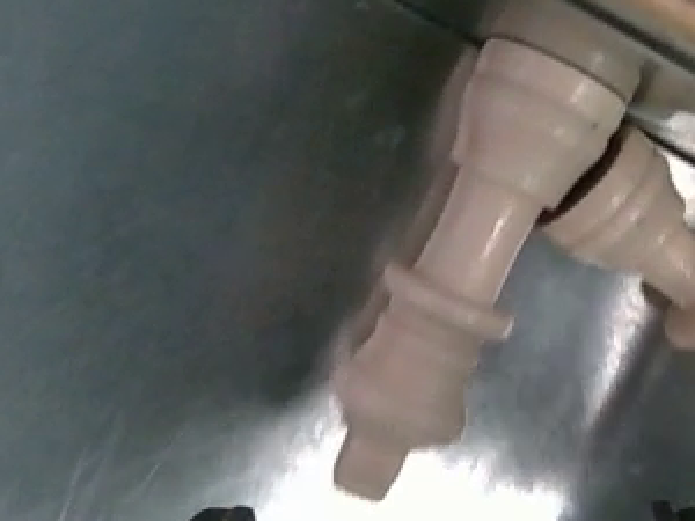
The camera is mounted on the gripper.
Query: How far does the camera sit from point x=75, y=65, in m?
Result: 0.113 m
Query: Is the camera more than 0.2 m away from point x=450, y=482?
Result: no
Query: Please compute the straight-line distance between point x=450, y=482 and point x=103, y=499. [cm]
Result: 4.5 cm
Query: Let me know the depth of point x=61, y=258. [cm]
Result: 11.6 cm
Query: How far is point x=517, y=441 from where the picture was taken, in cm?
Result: 12.3 cm
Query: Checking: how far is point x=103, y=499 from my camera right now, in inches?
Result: 4.7 in
